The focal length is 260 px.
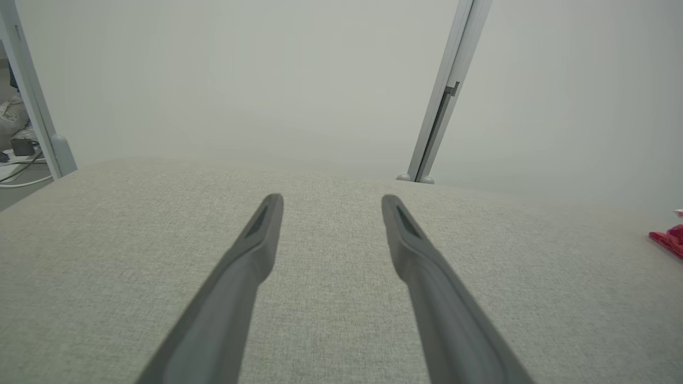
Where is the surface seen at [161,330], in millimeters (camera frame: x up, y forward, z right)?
(-105, 177, -127)

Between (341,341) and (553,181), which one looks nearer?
(341,341)

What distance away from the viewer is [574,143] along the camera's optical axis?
706mm

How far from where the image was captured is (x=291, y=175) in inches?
16.02

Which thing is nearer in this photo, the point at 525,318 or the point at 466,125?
the point at 525,318

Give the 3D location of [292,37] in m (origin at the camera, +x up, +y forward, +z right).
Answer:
(0.329, 0.585, -0.114)

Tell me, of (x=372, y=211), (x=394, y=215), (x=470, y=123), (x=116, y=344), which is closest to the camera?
(x=394, y=215)

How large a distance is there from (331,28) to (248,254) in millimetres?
620

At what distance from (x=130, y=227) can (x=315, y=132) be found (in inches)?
19.27

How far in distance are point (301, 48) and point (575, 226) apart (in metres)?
0.62

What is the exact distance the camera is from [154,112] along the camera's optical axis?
0.66 metres

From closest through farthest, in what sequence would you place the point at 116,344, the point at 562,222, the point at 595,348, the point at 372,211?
the point at 116,344 → the point at 595,348 → the point at 372,211 → the point at 562,222

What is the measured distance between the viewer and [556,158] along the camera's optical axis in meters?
0.73

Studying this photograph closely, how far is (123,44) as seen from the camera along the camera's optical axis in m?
0.58

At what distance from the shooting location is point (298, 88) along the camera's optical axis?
25.14 inches

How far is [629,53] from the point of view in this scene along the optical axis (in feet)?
1.94

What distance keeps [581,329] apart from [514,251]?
0.319 feet

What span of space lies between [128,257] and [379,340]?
0.23 metres

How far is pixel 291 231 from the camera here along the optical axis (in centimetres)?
28.4

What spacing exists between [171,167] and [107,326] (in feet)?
0.89

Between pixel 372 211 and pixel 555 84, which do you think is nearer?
pixel 372 211

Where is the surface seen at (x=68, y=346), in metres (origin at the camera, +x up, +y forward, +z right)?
(-0.109, 0.158, -0.182)

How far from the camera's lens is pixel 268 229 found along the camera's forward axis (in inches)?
3.34
